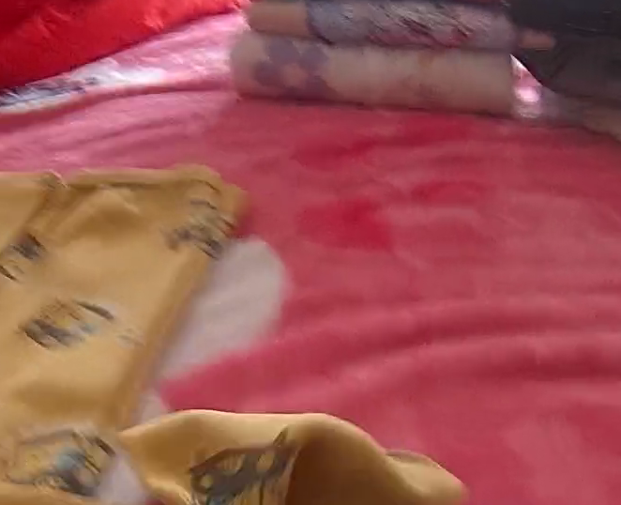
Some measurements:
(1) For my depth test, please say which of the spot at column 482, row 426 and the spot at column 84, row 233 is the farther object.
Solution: The spot at column 84, row 233.
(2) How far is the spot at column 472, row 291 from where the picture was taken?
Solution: ~26.5 cm.
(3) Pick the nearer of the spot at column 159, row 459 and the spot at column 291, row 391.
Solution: The spot at column 159, row 459.
